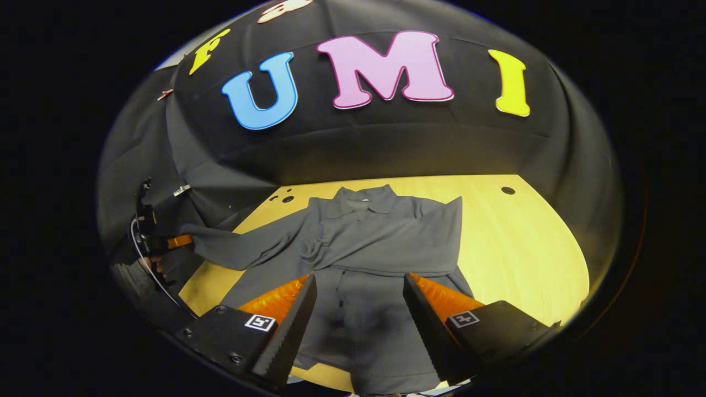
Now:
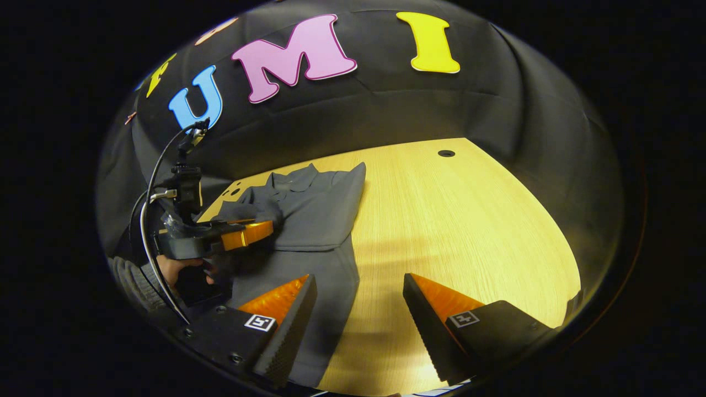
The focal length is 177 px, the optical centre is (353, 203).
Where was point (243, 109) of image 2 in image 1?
[320, 112]
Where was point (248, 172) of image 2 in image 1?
[303, 180]
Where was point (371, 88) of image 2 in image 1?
[458, 120]
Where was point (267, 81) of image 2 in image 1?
[359, 87]
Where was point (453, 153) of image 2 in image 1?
[513, 191]
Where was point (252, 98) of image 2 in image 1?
[338, 102]
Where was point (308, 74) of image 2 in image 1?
[405, 91]
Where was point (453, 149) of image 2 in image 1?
[512, 187]
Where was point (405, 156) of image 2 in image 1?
[476, 189]
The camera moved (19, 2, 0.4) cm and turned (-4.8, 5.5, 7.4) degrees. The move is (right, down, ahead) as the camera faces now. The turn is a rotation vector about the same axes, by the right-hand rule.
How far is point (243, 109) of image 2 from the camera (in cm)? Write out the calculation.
In image 1: (320, 112)
Lens distortion: too large to triangulate
Depth by eye ≈ 44.1 cm
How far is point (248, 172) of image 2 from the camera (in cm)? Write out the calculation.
In image 1: (303, 180)
Lens distortion: too large to triangulate
Depth by eye ≈ 71.4 cm
